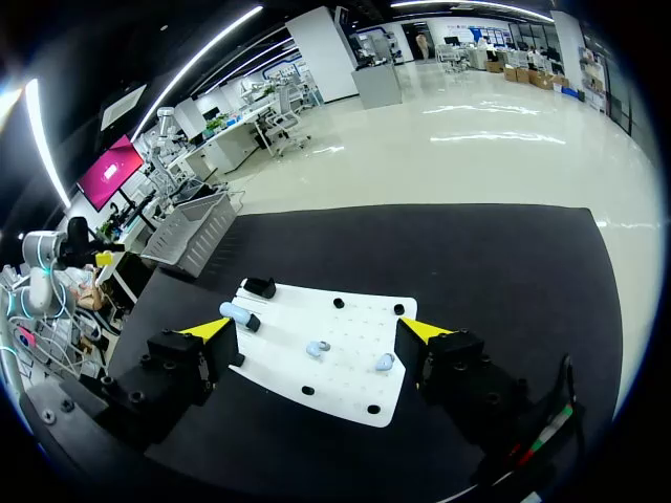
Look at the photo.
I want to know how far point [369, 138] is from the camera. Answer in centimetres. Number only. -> 241.0
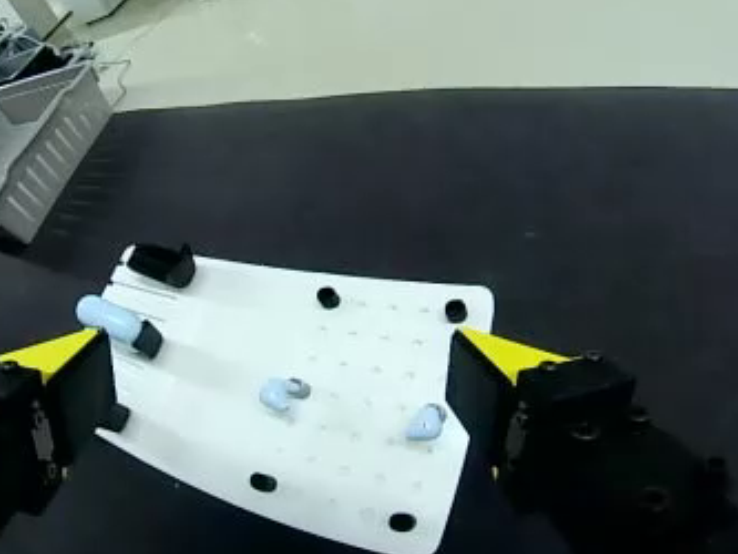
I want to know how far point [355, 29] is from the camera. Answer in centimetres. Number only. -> 180.3
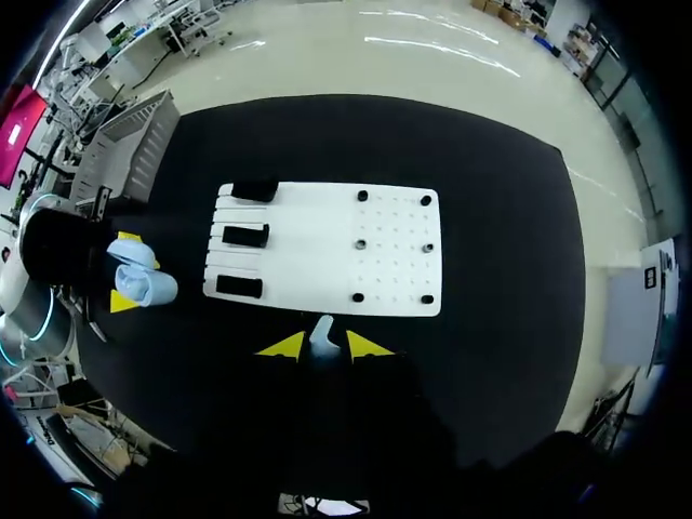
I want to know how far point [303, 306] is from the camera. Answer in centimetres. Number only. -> 25.3
